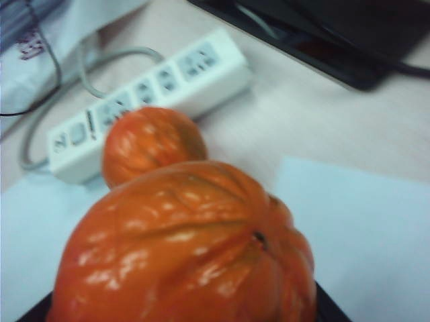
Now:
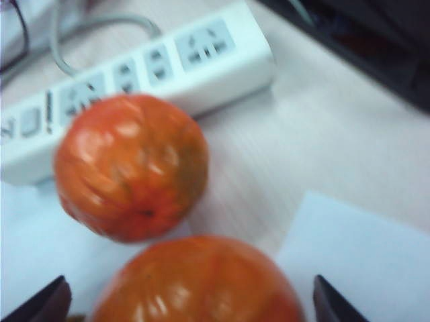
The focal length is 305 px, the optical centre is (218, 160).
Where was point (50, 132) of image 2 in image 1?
[94, 138]
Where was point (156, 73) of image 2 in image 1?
[166, 86]
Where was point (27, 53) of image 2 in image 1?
[59, 86]
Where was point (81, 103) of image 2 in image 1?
[114, 115]
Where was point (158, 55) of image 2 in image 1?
[165, 73]
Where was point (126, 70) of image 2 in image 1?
[144, 87]
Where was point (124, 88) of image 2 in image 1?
[144, 100]
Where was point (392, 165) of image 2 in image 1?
[340, 129]
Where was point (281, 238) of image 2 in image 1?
[268, 189]
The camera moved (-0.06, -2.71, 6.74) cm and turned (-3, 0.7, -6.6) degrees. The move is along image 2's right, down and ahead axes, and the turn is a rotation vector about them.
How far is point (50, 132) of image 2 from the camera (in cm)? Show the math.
Same point in image 1: (94, 138)
Lens distortion: small
Without the rotation = (94, 138) rotated by (3, -0.7, 6.6) degrees = (93, 107)
Parallax in x = 93 − 50 = 43 px
Pixels from centre = 93 − 218 = -125 px
Depth = (focal length × move right − pixels from centre × move ahead) / parallax = (305 × (-0.06) − (-125) × 6.74) / 43 = (-18.3 − (-842.5)) / 43 = 824.2 / 43 = 19.2 cm
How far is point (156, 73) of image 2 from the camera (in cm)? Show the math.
Same point in image 1: (166, 86)
Lens distortion: small
Without the rotation = (166, 86) rotated by (3, -0.7, 6.6) degrees = (171, 63)
Parallax in x = 171 − 156 = 15 px
Pixels from centre = 171 − 218 = -47 px
Depth = (focal length × move right − pixels from centre × move ahead) / parallax = (305 × (-0.06) − (-47) × 6.74) / 15 = (-18.3 − (-316.78)) / 15 = 298.48 / 15 = 19.9 cm
